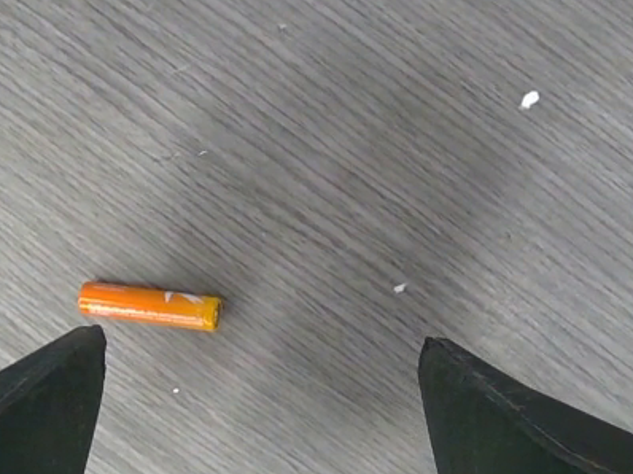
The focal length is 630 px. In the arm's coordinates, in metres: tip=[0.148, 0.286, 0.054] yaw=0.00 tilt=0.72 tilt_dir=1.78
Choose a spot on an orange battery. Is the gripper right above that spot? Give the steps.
Orange battery: at (151, 307)
Where the gripper would land: (285, 312)
Offset right in the picture ≈ -0.038 m
Offset up in the picture ≈ 0.002 m
Picture right, in the arm's axes = (cos(yaw), sin(yaw)) = (cos(0.00), sin(0.00)) = (1.000, 0.000)
Picture up, in the arm's axes = (-sin(yaw), cos(yaw)) = (0.000, 1.000)
Move = offset right · picture right + offset up · picture up = -0.038 · (1.000, 0.000) + 0.002 · (0.000, 1.000) = (-0.038, 0.002) m
Target = tip + move = (0.148, 0.286) + (-0.038, 0.002) = (0.110, 0.288) m
Length of the move = √((-0.038)² + 0.002²) = 0.038 m
Lined up (within 0.02 m)? 0.038 ≥ 0.02, so no
